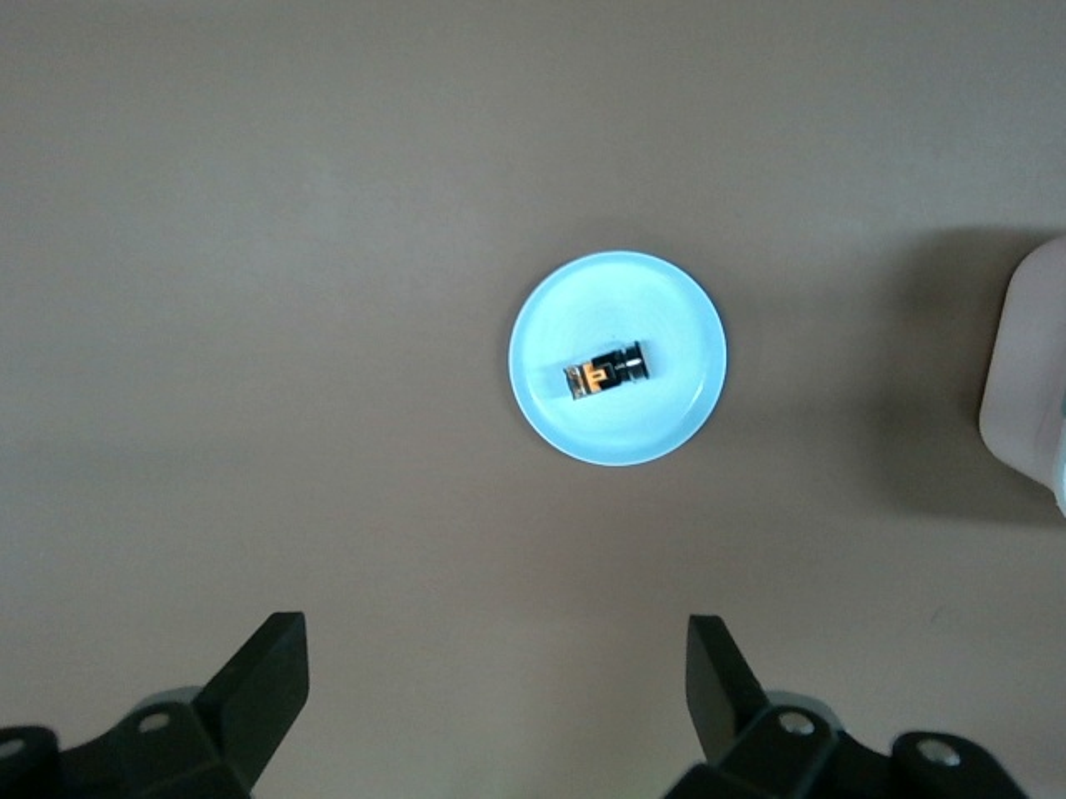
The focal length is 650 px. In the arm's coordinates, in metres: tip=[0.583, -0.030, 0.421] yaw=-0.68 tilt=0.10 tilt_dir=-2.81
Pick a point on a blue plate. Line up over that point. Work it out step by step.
Blue plate: pixel (608, 300)
Going straight down, the gripper lands at: (551, 394)
Gap right in the picture ≈ 0.051 m
Gap up in the picture ≈ 0.082 m
Picture right, in the arm's axes = (cos(yaw), sin(yaw)) = (cos(-0.68), sin(-0.68)) = (0.778, -0.629)
Picture up, in the arm's axes = (-sin(yaw), cos(yaw)) = (0.629, 0.778)
Move = gap right * picture right + gap up * picture up = 0.051 * (0.778, -0.629) + 0.082 * (0.629, 0.778) = (0.091, 0.032) m
New position = tip + move = (0.583, -0.030) + (0.091, 0.032) = (0.674, 0.002) m
Length of the move = sqrt(0.091^2 + 0.032^2) = 0.096 m
Lined up to begin with (within 0.02 m)? 0.096 >= 0.02, so no
